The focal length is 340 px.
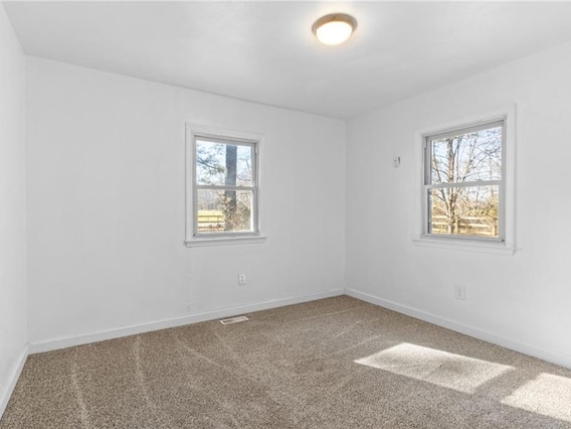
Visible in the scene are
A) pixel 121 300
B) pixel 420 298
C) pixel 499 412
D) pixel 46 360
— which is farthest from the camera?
pixel 420 298

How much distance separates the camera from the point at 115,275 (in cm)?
305

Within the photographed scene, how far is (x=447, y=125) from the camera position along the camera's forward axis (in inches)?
134

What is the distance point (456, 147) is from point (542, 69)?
93cm

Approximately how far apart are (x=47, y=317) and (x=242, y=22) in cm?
274

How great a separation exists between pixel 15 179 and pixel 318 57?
243 cm

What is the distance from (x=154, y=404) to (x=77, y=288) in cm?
141

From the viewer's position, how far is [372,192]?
424 centimetres

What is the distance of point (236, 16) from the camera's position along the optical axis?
2.18 m

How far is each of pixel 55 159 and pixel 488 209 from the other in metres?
3.83

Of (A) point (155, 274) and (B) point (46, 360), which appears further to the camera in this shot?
(A) point (155, 274)

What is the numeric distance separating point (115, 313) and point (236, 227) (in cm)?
150

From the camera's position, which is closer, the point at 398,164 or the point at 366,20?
the point at 366,20

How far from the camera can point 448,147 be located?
140 inches

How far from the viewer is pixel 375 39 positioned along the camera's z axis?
8.16 feet

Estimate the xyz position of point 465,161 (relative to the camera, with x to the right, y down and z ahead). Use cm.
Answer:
(176, -52, 340)

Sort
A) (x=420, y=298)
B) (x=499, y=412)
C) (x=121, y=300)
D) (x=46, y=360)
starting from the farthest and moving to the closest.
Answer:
(x=420, y=298), (x=121, y=300), (x=46, y=360), (x=499, y=412)

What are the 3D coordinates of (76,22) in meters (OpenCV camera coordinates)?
(-1.38, -1.27, 2.22)

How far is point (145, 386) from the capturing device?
87.2 inches

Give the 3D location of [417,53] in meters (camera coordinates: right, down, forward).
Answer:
(1.04, -1.26, 2.73)

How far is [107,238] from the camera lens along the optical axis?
3.01 meters

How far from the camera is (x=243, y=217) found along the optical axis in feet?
12.9
